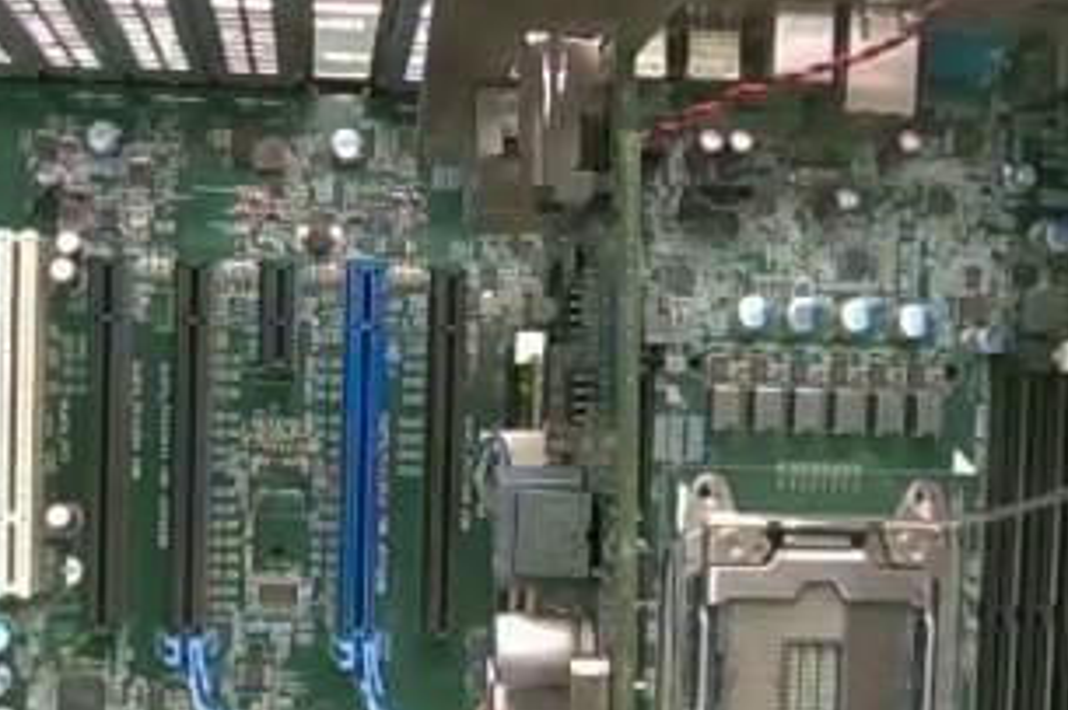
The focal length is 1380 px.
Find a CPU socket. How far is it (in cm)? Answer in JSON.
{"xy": [807, 638], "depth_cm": 34.8}
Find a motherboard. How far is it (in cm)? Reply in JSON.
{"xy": [264, 463], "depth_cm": 33.8}
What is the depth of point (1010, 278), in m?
0.35
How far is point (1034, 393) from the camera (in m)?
0.35
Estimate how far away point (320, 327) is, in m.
0.34
